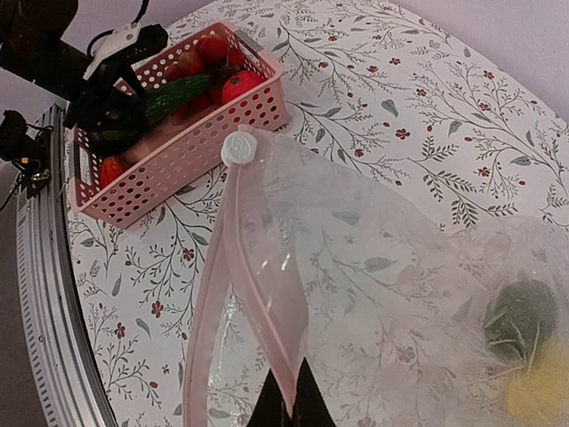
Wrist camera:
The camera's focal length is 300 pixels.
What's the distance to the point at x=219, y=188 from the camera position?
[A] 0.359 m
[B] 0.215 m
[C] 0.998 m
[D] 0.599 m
[A] 0.359 m
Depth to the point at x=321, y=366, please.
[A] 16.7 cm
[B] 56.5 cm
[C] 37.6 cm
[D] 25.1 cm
[D] 25.1 cm
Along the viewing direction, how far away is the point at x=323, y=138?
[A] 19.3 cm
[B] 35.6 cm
[B] 35.6 cm
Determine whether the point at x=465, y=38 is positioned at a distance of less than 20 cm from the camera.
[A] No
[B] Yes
[A] No
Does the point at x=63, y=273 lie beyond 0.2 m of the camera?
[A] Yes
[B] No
[A] Yes
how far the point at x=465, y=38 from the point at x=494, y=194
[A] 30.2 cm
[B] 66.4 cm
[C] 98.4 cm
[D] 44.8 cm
[A] 30.2 cm
